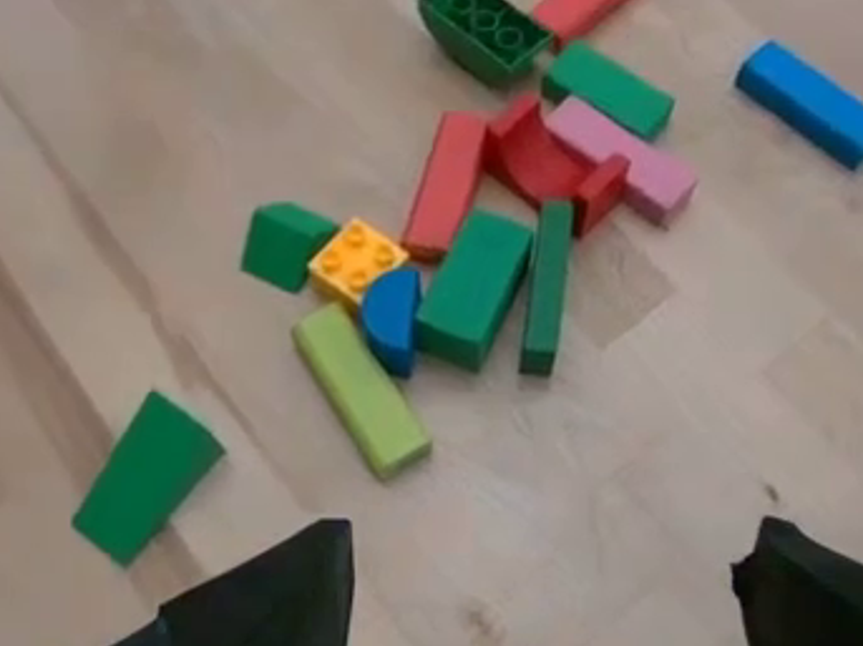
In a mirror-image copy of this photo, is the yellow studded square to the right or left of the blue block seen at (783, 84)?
right

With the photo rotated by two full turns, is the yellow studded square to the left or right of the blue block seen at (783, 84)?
left

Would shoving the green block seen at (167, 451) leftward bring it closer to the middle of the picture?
no

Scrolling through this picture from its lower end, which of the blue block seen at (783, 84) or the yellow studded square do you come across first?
the yellow studded square

